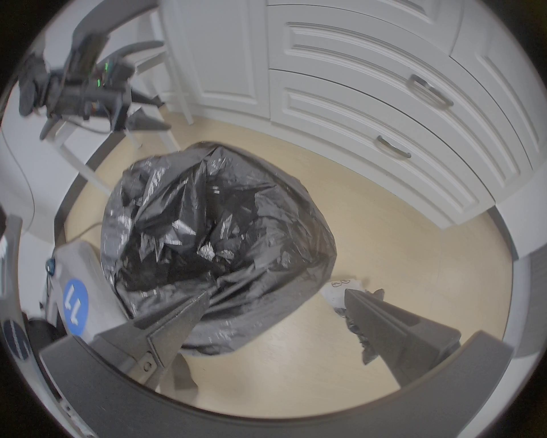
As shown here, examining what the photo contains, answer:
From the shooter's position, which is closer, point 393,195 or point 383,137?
point 383,137

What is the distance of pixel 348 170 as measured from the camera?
48.3cm

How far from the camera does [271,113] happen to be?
440 millimetres

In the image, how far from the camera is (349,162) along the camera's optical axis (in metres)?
0.461

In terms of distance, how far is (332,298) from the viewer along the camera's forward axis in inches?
11.62

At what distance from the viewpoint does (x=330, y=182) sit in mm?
465

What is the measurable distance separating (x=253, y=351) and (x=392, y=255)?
0.472 metres

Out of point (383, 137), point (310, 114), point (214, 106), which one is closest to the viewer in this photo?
point (383, 137)

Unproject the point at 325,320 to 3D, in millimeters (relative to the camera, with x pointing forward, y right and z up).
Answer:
(314, 131, -252)

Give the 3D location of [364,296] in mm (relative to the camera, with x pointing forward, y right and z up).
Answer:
(72, 54, -46)

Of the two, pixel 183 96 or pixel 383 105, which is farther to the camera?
pixel 183 96

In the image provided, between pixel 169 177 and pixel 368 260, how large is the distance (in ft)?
1.568

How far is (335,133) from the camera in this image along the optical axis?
0.387 metres

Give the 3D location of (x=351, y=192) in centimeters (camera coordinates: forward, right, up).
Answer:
(45.0, 26.0, 9.0)

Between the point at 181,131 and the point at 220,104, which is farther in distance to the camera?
the point at 181,131

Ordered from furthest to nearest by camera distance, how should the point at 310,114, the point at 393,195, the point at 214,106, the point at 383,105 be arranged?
the point at 214,106, the point at 393,195, the point at 310,114, the point at 383,105

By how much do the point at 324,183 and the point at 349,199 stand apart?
3.86 inches

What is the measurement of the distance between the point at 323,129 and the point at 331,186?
185 millimetres

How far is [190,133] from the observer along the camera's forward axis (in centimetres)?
58.7

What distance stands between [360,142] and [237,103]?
455 mm

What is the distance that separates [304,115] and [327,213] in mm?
312

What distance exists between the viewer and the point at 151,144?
1.903 feet

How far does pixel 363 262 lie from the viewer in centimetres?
36.6
